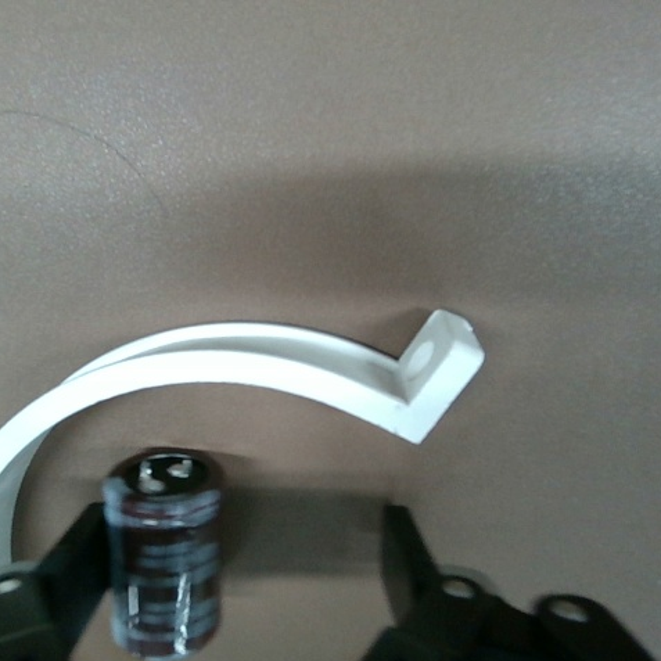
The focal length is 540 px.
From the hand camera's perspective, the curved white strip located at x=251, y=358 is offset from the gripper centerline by six centimetres up.
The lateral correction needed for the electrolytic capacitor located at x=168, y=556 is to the left.
